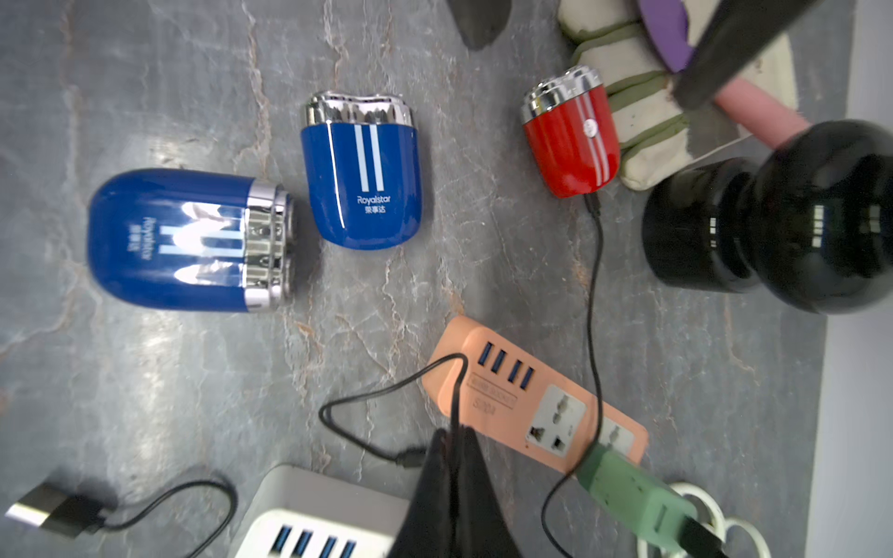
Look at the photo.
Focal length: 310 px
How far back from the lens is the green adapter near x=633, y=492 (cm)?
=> 16.5 cm
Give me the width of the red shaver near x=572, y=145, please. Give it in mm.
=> 52 mm
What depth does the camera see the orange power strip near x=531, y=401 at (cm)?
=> 18.4 cm
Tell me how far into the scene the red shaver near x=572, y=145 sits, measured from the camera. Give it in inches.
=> 7.3 in
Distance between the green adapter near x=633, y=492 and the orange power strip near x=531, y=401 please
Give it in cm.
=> 6.4 cm
